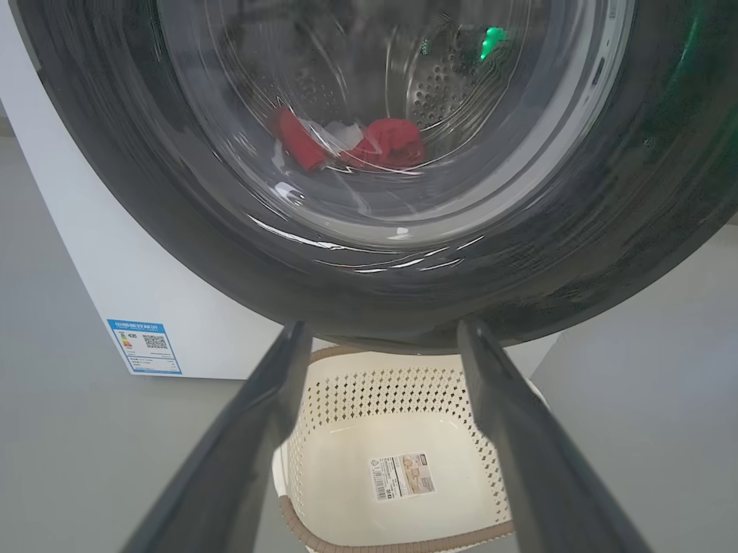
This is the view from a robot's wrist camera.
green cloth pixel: Not in the image.
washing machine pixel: column 123, row 254
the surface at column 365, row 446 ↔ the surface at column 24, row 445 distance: 16.1 inches.
